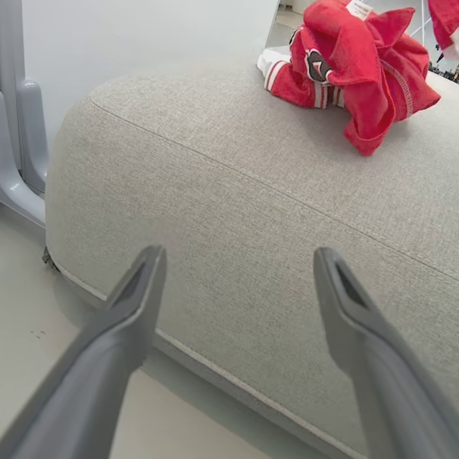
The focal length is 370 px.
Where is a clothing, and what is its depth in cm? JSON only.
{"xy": [357, 67], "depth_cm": 29.3}
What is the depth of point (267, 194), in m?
0.317
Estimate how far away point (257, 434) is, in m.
0.478
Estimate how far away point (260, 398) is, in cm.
39.3
